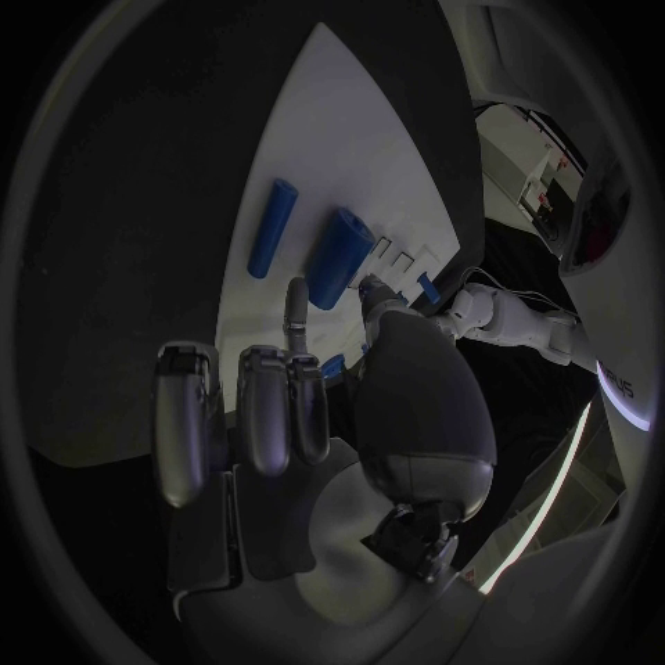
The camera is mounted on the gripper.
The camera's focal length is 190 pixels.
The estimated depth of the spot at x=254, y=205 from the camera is 9 cm.
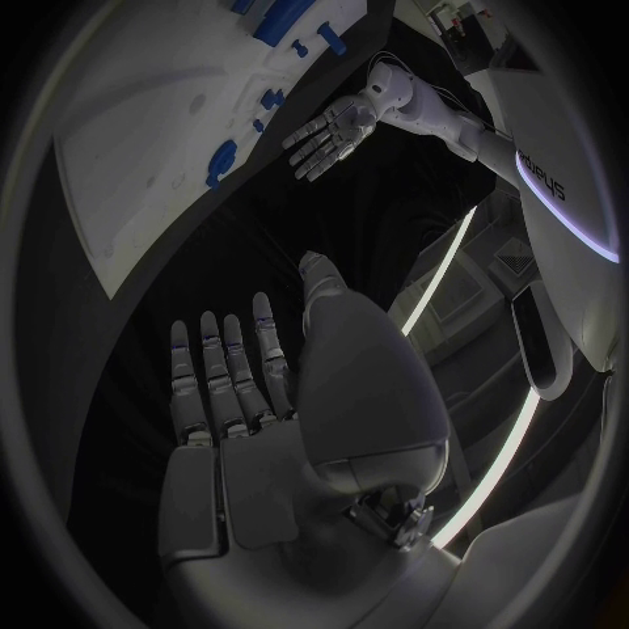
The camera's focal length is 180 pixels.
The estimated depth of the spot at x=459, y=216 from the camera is 109 cm.
